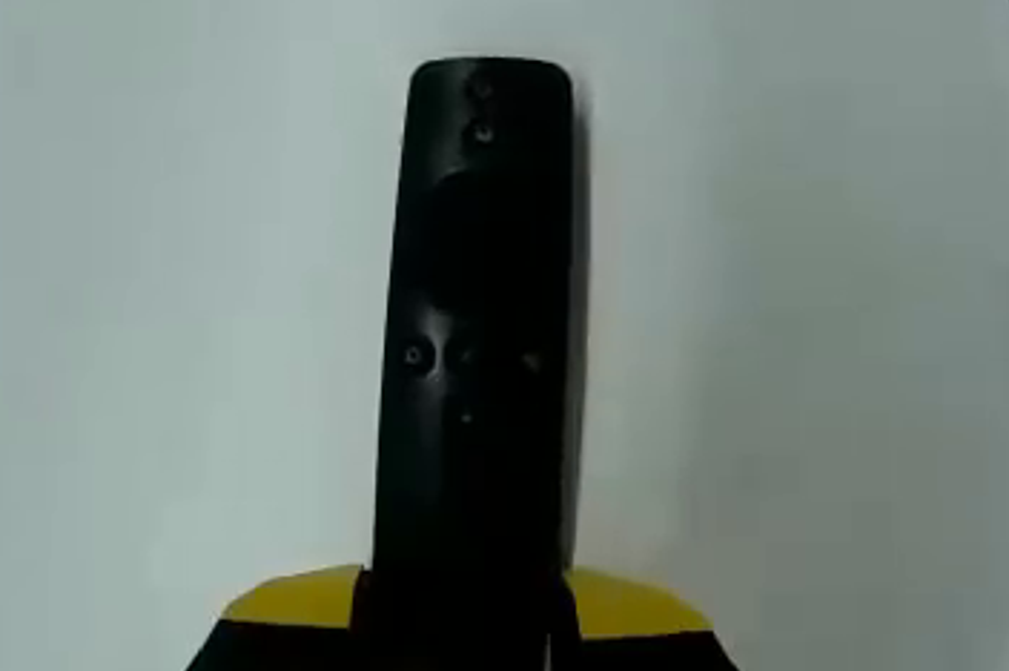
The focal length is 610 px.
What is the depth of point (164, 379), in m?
0.143
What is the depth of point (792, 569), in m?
0.117
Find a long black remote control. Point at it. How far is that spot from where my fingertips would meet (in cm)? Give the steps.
Where the fingertips would meet: at (458, 502), depth ≈ 12.4 cm
Long black remote control: at (460, 580), depth ≈ 10.6 cm
Forward = object depth - fingertip depth = 10.6 - 12.4 = -1.8 cm
Right of the fingertips ≈ 0.1 cm
Down from the fingertips ≈ 0.9 cm
Distance = √(forward² + right² + down²) = √((-1.8)² + 0.1² + 0.9²) = 2.0 cm
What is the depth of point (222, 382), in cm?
14.1
